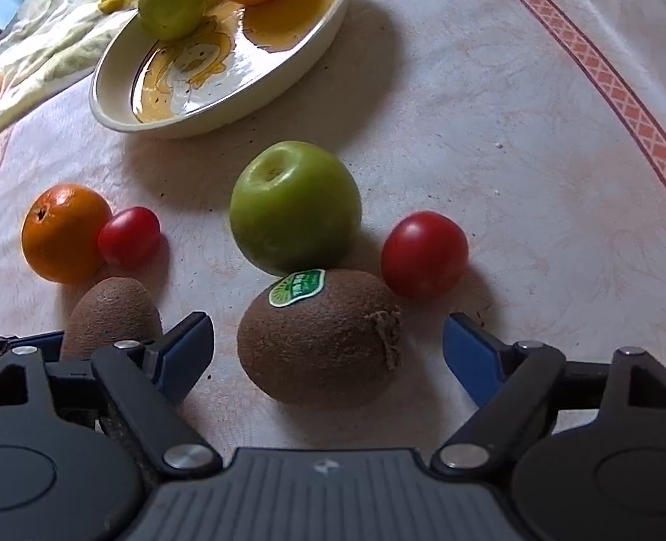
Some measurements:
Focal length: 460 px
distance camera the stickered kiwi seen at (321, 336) 12.9 centimetres
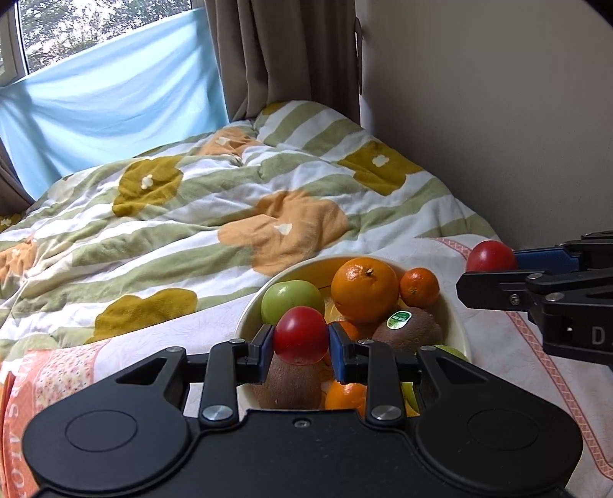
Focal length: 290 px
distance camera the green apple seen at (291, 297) 23.0 centimetres
